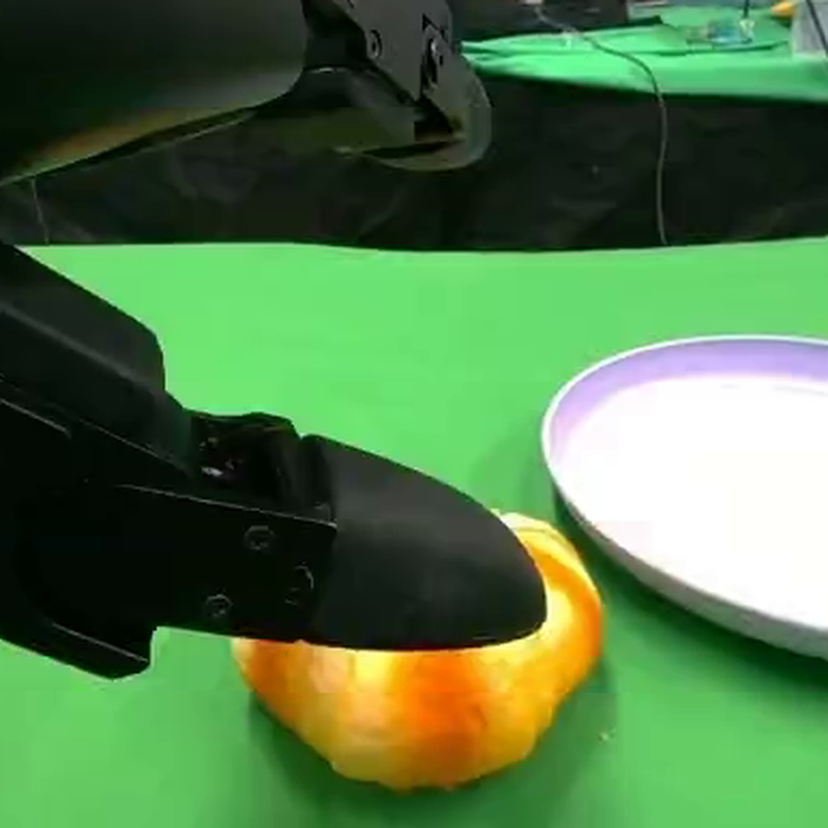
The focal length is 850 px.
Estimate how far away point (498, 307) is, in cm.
52.9
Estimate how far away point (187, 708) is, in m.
0.245
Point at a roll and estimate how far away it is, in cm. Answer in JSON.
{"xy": [427, 689], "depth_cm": 20.5}
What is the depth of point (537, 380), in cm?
43.1
